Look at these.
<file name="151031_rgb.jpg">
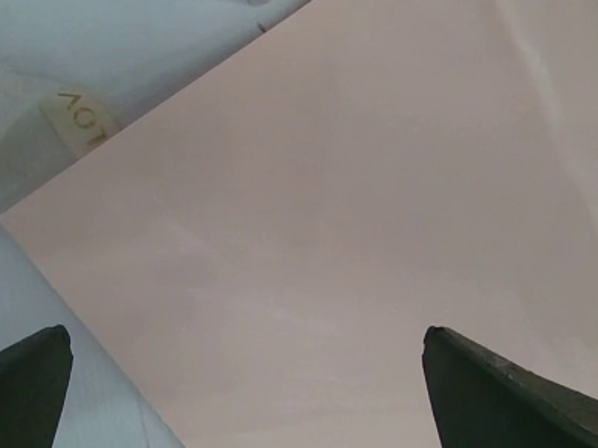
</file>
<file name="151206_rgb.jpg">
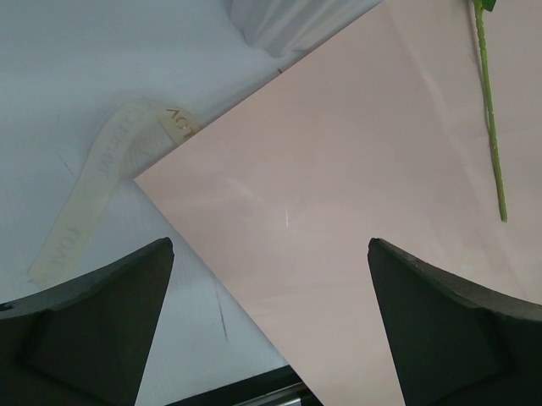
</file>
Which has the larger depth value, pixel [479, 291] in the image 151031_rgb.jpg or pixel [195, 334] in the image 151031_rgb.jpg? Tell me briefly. It's pixel [479, 291] in the image 151031_rgb.jpg.
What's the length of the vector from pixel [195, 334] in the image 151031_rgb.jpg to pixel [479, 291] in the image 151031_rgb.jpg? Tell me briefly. Roughly 16 cm.
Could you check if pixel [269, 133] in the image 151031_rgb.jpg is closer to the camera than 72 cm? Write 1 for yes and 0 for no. 1
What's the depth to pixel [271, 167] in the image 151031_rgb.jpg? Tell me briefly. 29 cm.
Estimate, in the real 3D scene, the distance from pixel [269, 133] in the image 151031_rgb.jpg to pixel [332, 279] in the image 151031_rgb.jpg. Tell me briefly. Estimated: 8 cm.
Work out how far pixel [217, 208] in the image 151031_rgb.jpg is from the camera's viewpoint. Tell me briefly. The depth is 29 cm.
